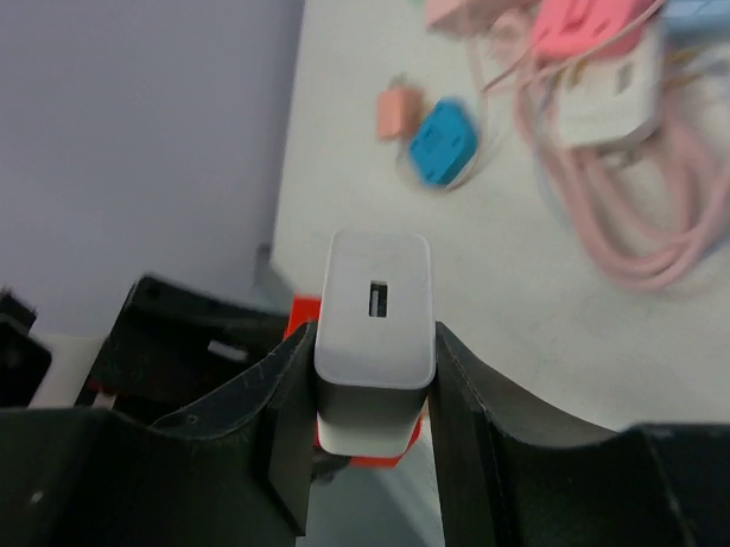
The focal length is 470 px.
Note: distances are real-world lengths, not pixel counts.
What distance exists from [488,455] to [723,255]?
0.25 metres

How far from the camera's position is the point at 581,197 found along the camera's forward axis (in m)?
0.28

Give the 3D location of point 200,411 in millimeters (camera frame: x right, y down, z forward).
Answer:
(-28, 24, 80)

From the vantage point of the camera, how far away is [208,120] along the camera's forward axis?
2.121 feet

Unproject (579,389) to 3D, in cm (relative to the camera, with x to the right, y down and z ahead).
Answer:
(14.7, 8.0, 31.4)

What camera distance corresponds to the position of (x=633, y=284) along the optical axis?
257 mm

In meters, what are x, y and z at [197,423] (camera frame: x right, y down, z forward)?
(-0.026, 0.023, 0.072)

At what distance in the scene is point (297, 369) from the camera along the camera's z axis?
0.345ft

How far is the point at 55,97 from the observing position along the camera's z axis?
1.799 feet

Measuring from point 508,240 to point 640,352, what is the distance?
0.12m

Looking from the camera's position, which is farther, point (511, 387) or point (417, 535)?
point (417, 535)

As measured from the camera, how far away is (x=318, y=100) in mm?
589

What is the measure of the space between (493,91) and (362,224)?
0.21 metres

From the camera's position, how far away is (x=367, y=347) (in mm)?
120

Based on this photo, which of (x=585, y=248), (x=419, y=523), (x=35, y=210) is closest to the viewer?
(x=585, y=248)

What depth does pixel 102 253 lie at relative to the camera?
65.3 cm

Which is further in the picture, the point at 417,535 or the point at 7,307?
the point at 417,535

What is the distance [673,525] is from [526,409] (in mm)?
50

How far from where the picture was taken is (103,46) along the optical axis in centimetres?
55.0

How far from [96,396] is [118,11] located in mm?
502

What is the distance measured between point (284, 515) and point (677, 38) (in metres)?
0.28

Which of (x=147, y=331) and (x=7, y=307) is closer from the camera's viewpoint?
(x=7, y=307)

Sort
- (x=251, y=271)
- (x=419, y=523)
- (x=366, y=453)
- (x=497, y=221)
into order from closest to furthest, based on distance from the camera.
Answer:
(x=366, y=453), (x=497, y=221), (x=419, y=523), (x=251, y=271)
